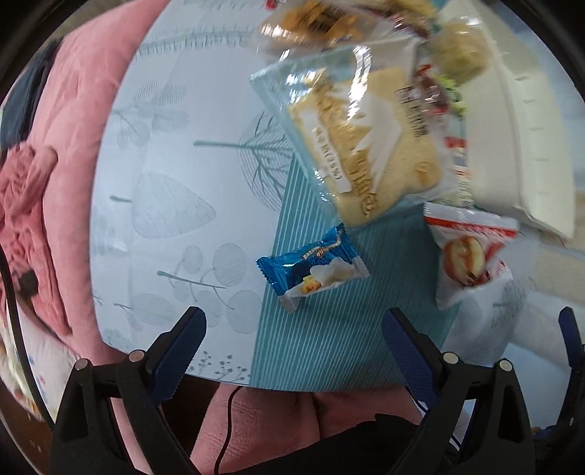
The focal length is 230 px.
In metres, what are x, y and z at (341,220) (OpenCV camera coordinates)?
(0.039, -0.021, 0.170)

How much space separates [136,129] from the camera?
14.5 centimetres

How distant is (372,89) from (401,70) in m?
0.032

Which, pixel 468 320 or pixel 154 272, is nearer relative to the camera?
pixel 154 272

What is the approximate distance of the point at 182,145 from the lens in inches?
5.98

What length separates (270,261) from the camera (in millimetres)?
172

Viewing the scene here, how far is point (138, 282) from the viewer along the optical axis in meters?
0.167

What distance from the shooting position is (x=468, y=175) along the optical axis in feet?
0.532

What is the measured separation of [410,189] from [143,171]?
20.9 centimetres

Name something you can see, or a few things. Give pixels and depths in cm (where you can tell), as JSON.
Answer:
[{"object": "red-and-white snack bag", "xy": [469, 255], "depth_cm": 13.9}, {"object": "pink quilt", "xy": [55, 182]}, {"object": "pale leaf-print tablecloth", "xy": [175, 204], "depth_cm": 16.0}, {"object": "small blue snack packet", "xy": [313, 269], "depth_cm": 17.4}]

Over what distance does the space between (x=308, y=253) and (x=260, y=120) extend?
11.1 cm

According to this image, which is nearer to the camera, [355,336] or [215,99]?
[215,99]

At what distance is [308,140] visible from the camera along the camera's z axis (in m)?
0.129

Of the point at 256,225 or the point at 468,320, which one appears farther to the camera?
the point at 468,320

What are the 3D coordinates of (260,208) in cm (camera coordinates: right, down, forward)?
(-2.2, -2.9, 16.6)

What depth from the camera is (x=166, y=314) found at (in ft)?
0.571

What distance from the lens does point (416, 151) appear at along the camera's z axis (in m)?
0.124

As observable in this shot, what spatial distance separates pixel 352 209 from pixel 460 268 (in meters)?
0.108
